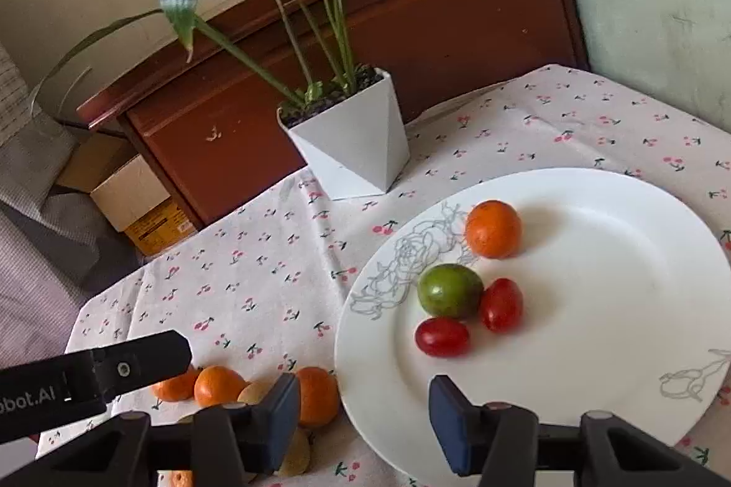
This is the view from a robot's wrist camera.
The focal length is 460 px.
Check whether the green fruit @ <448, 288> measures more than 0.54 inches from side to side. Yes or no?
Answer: Yes
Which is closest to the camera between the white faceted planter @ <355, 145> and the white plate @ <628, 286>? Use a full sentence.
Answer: Depth-wise, of the white faceted planter @ <355, 145> and the white plate @ <628, 286>, the nearer is the white plate.
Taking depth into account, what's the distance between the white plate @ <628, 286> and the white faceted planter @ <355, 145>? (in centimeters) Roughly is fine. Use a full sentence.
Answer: The white faceted planter @ <355, 145> lies at a distance from the white plate @ <628, 286> of about 21 centimeters.
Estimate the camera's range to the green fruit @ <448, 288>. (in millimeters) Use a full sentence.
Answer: Seen from the camera, the green fruit @ <448, 288> lies at a depth of 215 millimeters.
